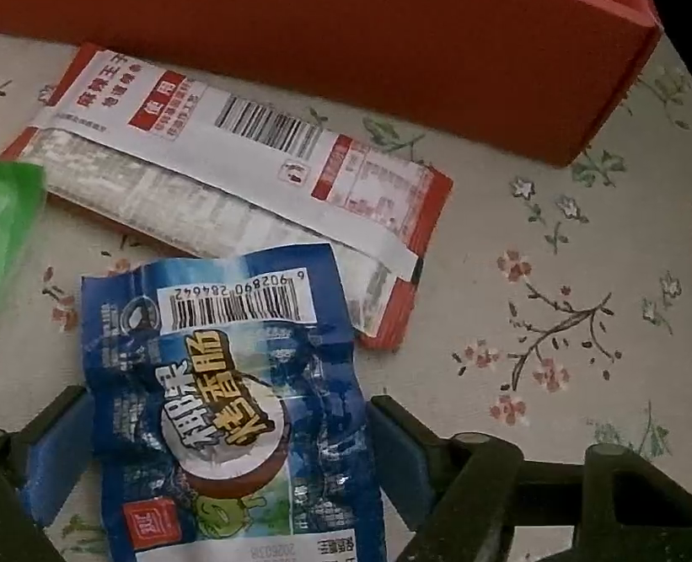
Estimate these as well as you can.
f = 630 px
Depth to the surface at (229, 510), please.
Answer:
12.7 cm
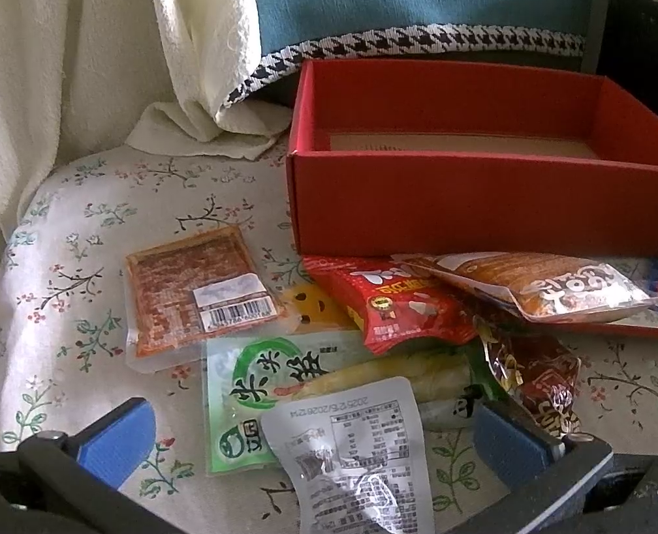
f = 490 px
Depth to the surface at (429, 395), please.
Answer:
21.0 cm
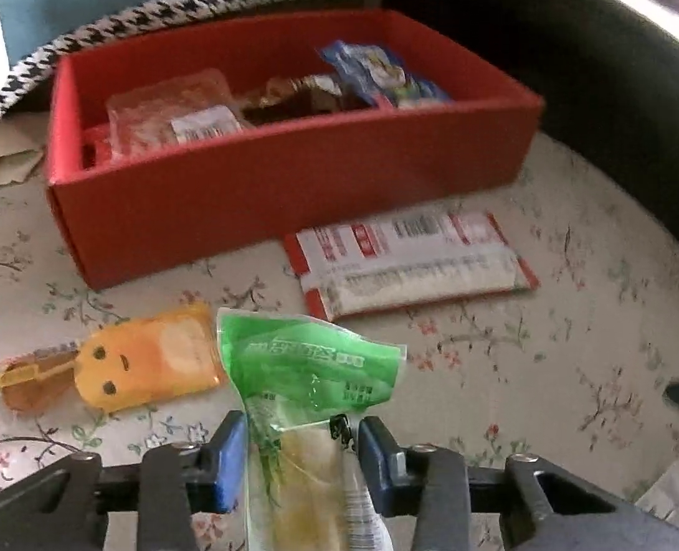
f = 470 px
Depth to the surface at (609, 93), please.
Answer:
29.7 cm
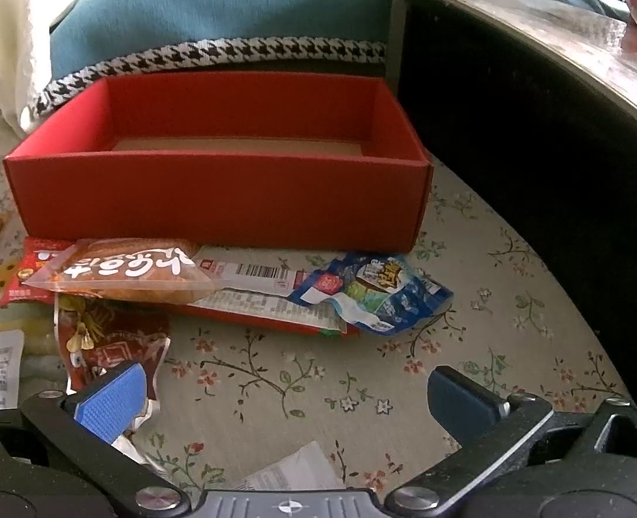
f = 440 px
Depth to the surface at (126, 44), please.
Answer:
34.3 cm
